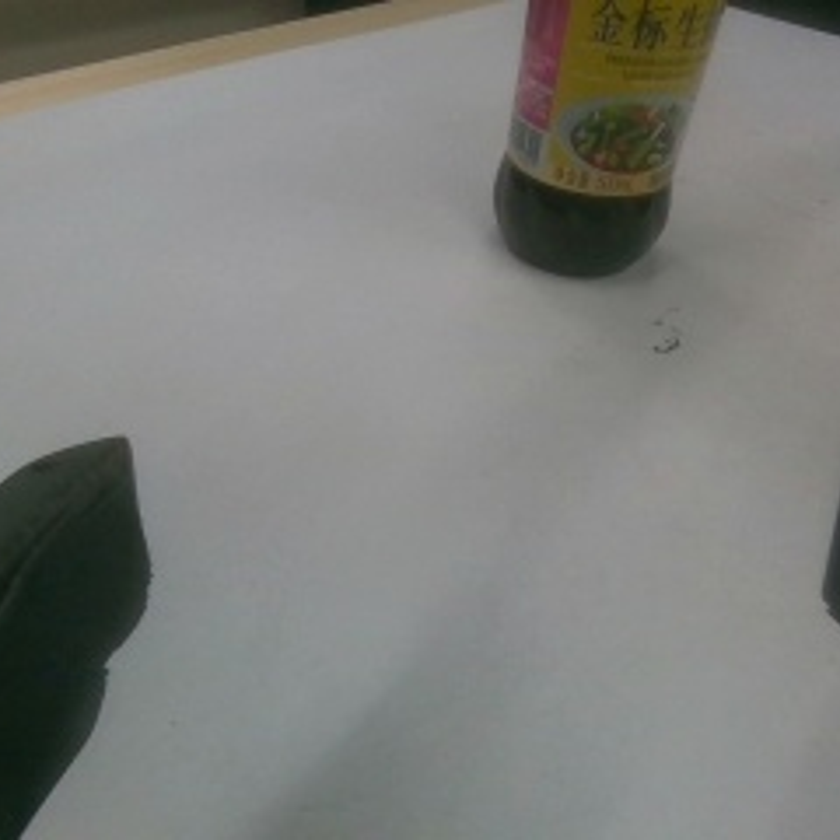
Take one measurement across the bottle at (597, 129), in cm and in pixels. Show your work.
Actual size ≈ 5.4 cm
Opposite edges: (514, 114), (675, 145)
Size in the image = √((675 − 514)² + (145 − 114)²) = 164 px
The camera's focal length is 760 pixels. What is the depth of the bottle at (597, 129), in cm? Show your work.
Depth = focal length × actual size / size in the image = 760 × 5.4 / 164 = 25.0 cm
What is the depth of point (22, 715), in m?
0.066
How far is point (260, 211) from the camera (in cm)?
30.6
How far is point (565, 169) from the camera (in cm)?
25.3
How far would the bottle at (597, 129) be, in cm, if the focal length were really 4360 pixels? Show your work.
Depth = focal length × actual size / size in the image = 4360 × 5.4 / 164 = 143.6 cm
